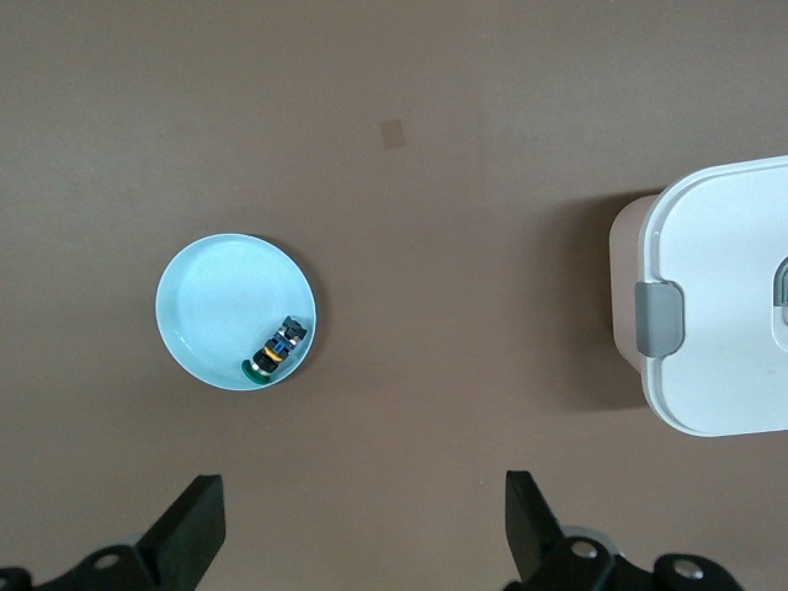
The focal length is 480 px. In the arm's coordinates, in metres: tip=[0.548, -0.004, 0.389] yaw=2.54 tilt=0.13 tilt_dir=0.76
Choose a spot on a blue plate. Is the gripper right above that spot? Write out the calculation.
Blue plate: at (228, 289)
Spot straight below the gripper: (397, 281)
Error right in the picture: about -0.199 m
Error up in the picture: about -0.007 m
Picture right, in the arm's axes = (cos(yaw), sin(yaw)) = (cos(2.54), sin(2.54)) = (-0.824, 0.566)
Picture up, in the arm's axes = (-sin(yaw), cos(yaw)) = (-0.566, -0.824)
Move = error right * picture right + error up * picture up = -0.199 * (-0.824, 0.566) + (-0.007) * (-0.566, -0.824) = (0.168, -0.107) m
Target = tip + move = (0.548, -0.004) + (0.168, -0.107) = (0.716, -0.111) m
Distance to move = sqrt(0.168^2 + (-0.107)^2) = 0.199 m
Lined up (within 0.02 m)? 0.199 >= 0.02, so no
